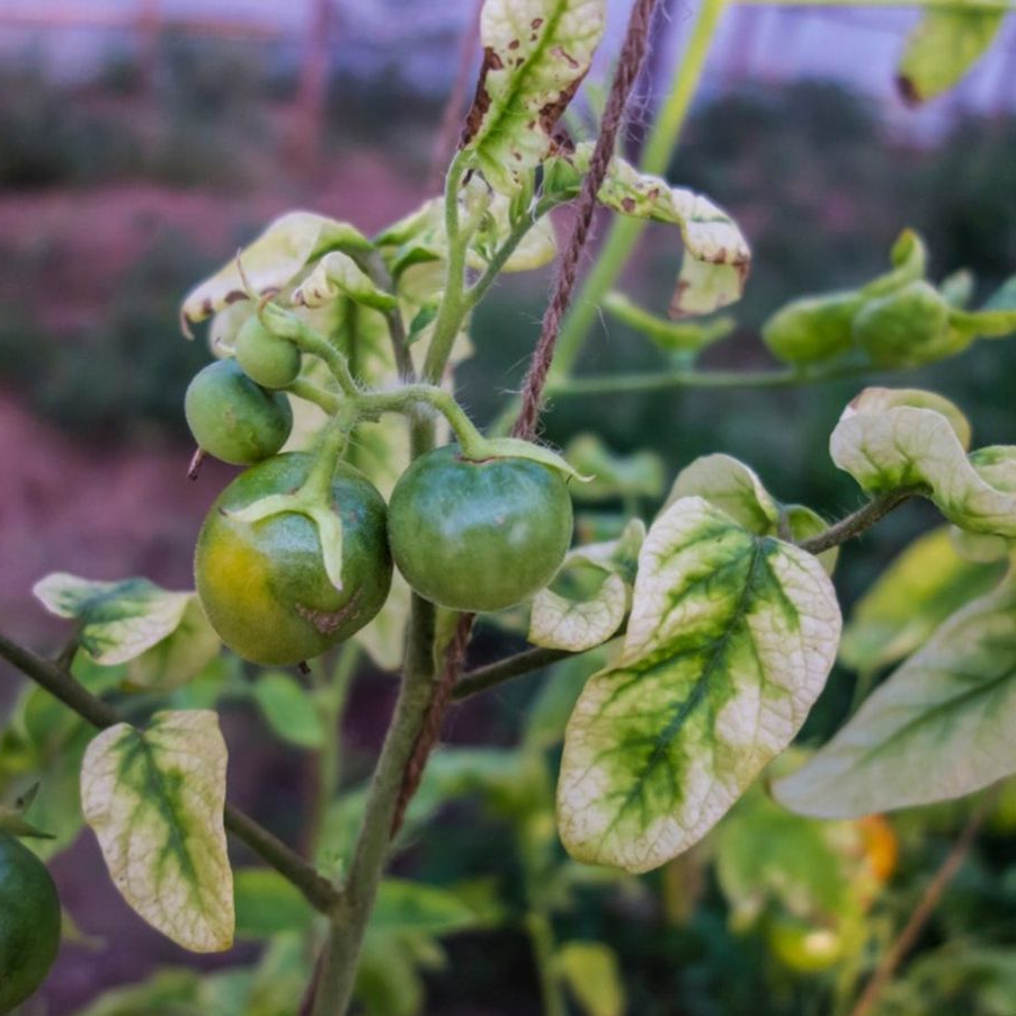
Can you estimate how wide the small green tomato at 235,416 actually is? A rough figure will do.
2cm.
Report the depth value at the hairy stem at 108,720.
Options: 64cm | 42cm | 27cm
42cm
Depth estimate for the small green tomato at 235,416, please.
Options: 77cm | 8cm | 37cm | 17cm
37cm
